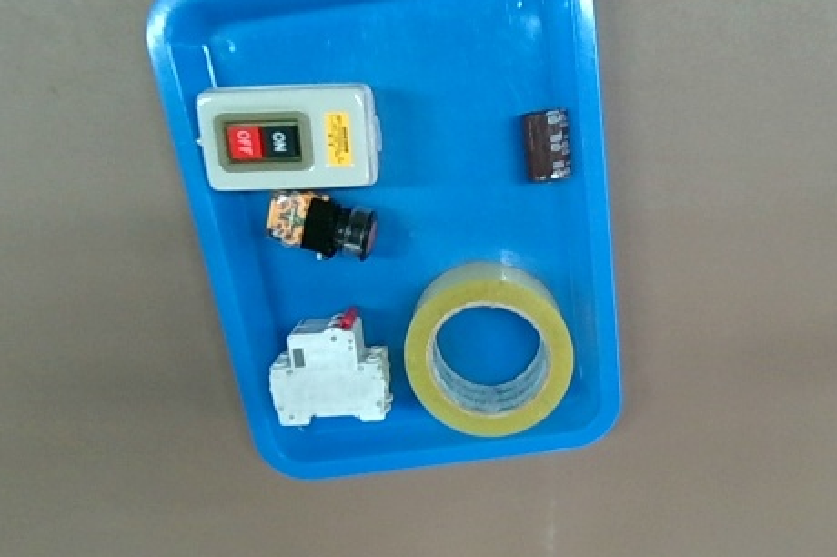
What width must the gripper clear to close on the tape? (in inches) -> 4.3 in
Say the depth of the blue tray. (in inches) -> 17.2 in
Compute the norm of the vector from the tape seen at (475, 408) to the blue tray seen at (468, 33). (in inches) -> 9.5 in
